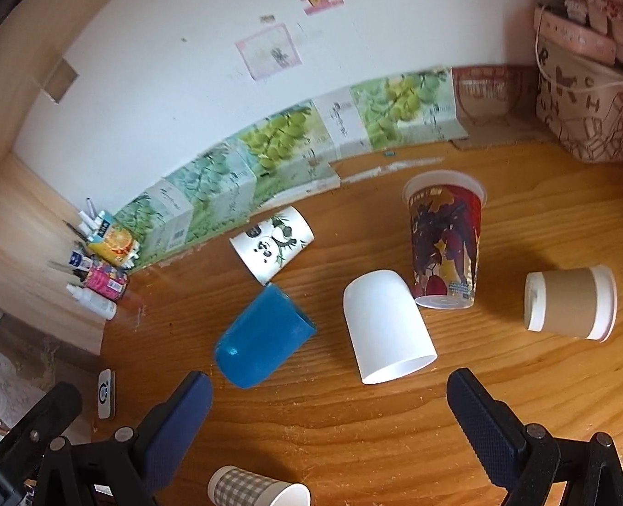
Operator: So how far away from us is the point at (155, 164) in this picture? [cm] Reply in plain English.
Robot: It's 44.6 centimeters away.
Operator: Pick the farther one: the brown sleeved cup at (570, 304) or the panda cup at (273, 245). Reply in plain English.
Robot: The panda cup is further.
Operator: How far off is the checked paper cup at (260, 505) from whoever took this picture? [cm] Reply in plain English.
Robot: The checked paper cup at (260, 505) sits about 15.4 centimeters away.
